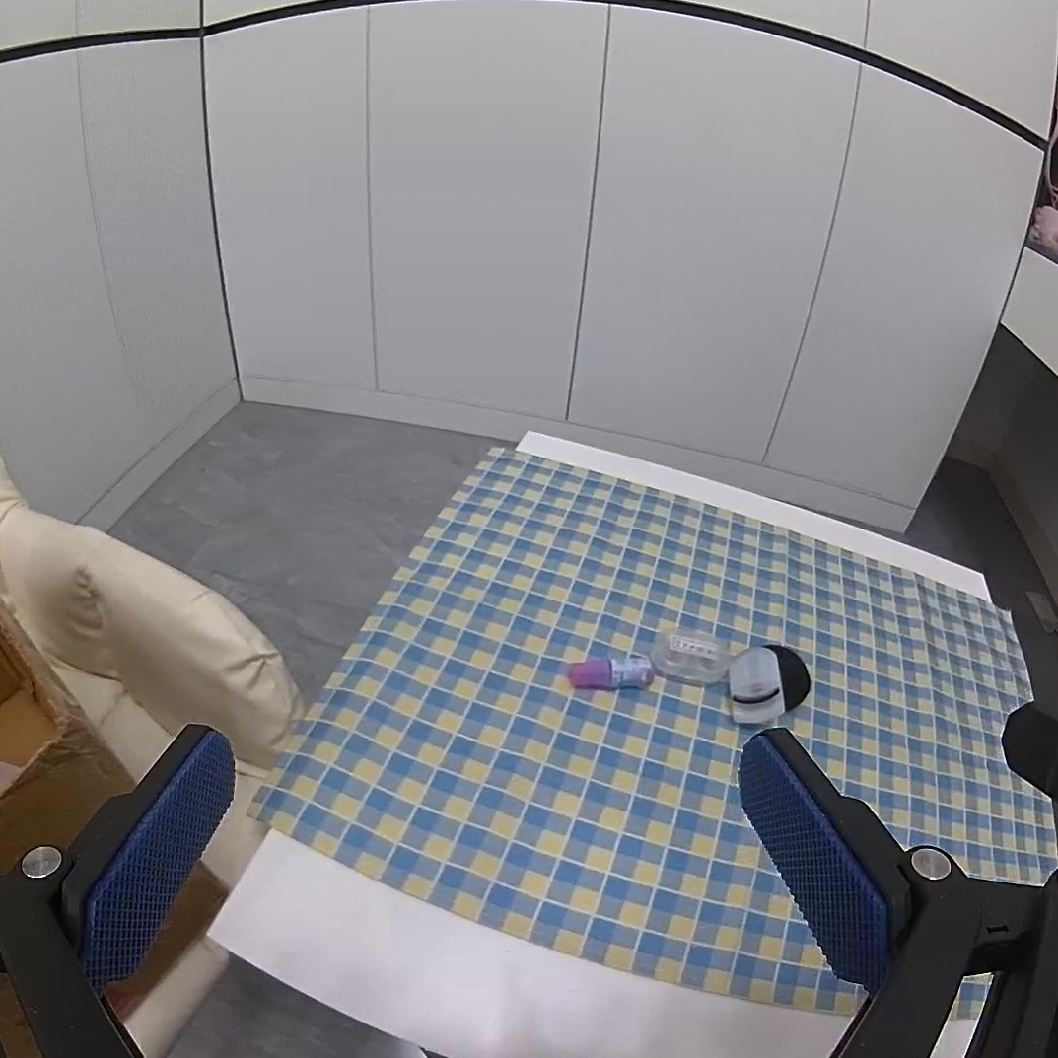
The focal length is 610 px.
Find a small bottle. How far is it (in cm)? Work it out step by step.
Position in the image: (595, 673)
Endpoints: (567, 676), (652, 669)
Apparent size = √((652 - 567)² + (676 - 669)²) = 85 px
Physical size ≈ 5.8 cm
Distance = focal length · physical size / apparent size = 610 · 5.8 / 85 = 41.6 cm
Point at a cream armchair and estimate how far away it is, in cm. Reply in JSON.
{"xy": [145, 647], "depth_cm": 35.9}
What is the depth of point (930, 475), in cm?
115.2
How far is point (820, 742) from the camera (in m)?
0.37
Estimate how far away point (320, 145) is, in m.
1.04
